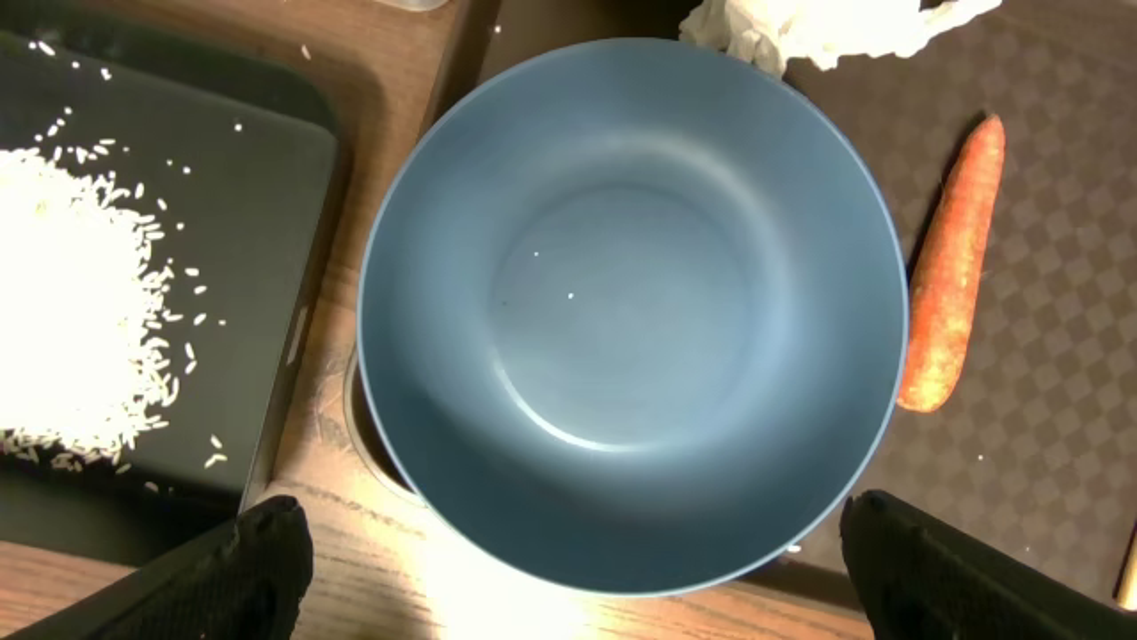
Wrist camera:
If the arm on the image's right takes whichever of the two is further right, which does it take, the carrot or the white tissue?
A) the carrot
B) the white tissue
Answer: A
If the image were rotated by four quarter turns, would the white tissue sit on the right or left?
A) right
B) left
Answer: A
